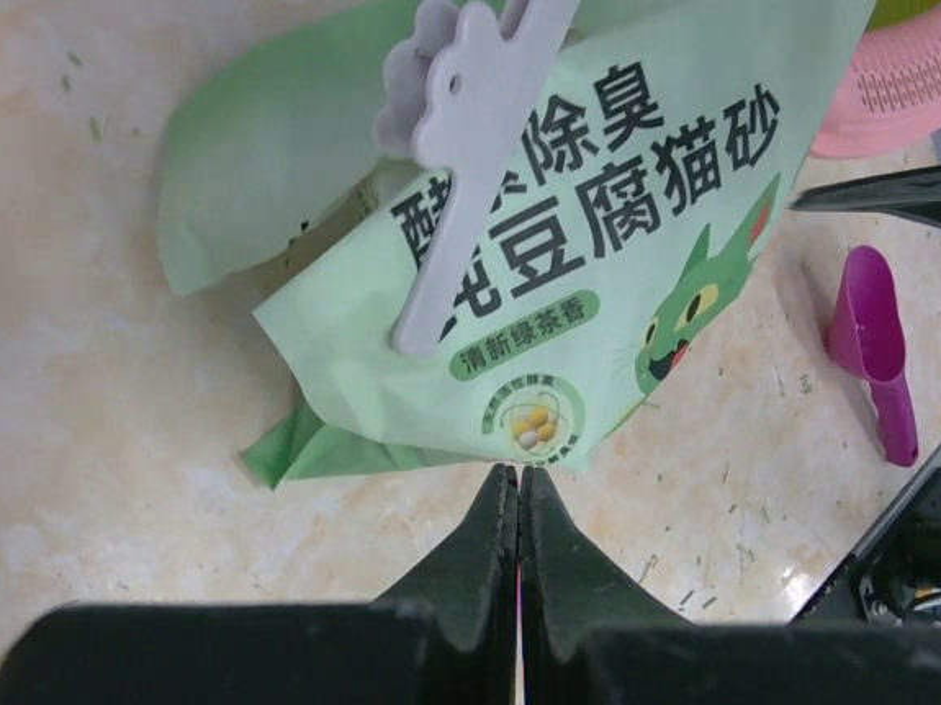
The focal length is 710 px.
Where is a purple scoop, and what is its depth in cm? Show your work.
Location: (868, 350)
Edge pixels: (836, 364), (906, 352)
Apparent span = √((906 - 836)² + (364 - 352)²) = 71 px
True span ≈ 5.9 cm
Distance from the camera = focal length · true span / apparent span = 710 · 5.9 / 71 = 59.0 cm
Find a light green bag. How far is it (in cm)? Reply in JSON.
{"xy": [670, 131], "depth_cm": 24.0}
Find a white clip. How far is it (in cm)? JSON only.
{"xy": [467, 72], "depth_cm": 18.9}
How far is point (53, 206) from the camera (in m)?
0.258
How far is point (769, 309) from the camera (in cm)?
53.0
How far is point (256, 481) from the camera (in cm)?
30.3
